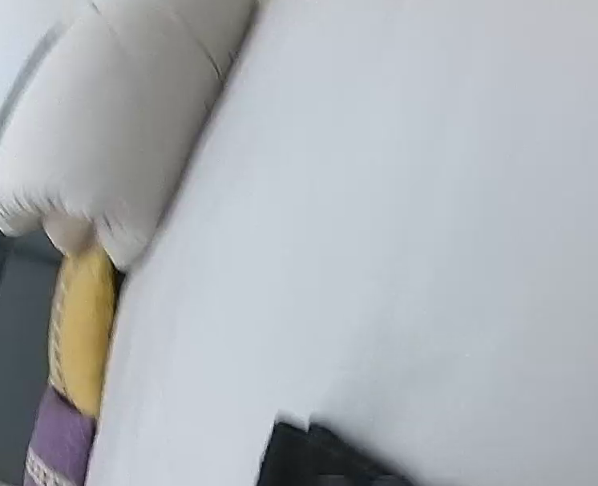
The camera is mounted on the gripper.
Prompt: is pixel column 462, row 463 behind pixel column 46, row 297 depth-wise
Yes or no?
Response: no

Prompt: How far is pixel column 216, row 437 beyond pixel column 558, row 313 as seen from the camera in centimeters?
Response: It's 17.1 cm farther away.

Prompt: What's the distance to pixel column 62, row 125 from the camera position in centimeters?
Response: 87.1 cm.

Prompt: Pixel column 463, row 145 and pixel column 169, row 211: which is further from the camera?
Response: It's pixel column 169, row 211.

